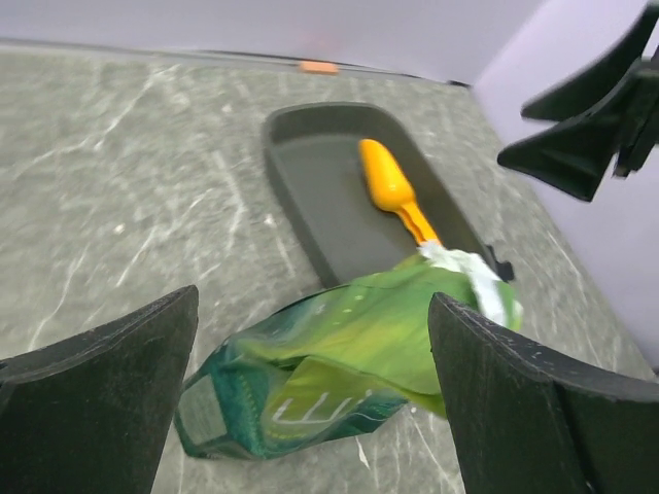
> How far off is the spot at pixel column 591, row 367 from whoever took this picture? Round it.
I'd estimate 8 centimetres.
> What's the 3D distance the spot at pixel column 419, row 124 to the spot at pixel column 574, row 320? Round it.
Close to 45 centimetres.
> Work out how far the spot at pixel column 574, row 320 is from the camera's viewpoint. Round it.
69 centimetres, roughly.
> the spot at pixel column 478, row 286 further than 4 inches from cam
Yep.
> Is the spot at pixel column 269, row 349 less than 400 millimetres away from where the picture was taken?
Yep.
